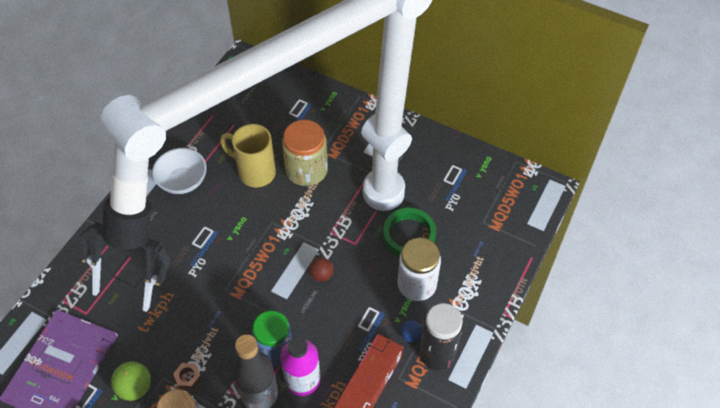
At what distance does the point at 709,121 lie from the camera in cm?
253.7

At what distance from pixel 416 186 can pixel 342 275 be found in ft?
0.777

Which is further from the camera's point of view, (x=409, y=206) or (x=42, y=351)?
(x=409, y=206)

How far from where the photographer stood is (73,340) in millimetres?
1444

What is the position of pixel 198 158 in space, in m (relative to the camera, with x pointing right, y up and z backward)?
(-0.309, 0.087, -1.633)

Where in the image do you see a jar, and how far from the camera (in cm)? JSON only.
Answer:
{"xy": [272, 334], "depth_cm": 135.9}

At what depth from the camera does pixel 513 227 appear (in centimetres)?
158.0

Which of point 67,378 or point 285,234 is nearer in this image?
point 67,378

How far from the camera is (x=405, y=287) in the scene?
1469 mm

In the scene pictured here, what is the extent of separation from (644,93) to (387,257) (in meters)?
1.395

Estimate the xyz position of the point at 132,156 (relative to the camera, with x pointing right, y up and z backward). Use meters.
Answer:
(-0.294, 0.061, -1.106)

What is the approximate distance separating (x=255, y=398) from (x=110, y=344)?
0.306 meters

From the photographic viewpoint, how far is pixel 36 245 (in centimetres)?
230.3

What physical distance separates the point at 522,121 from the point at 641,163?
1.007 metres

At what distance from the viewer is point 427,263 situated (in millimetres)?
1412

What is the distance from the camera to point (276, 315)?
1.377m

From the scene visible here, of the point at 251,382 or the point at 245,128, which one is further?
the point at 245,128

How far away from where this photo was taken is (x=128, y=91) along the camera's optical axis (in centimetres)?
259.4
